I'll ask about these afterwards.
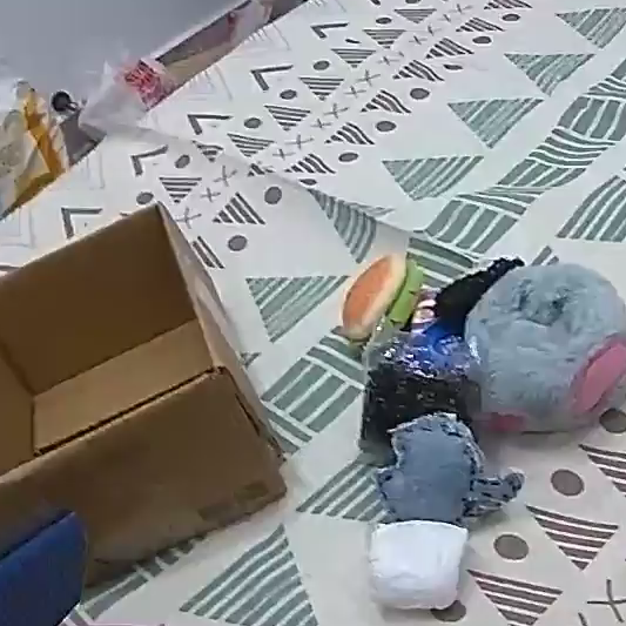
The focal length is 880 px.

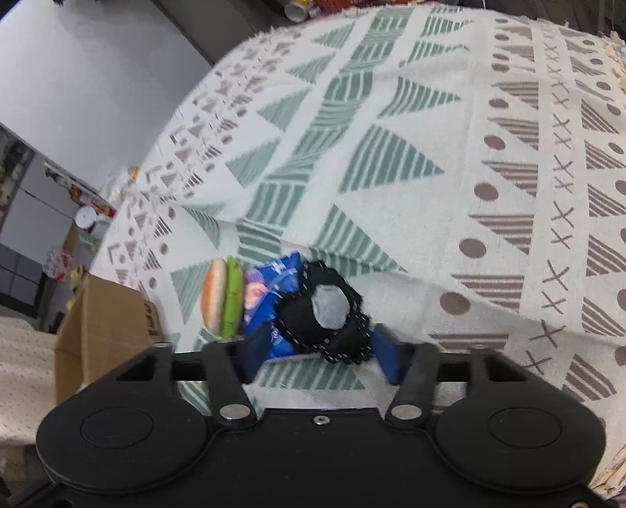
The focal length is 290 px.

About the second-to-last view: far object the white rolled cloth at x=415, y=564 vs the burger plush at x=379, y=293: the burger plush
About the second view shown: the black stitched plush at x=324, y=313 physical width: 5.7cm
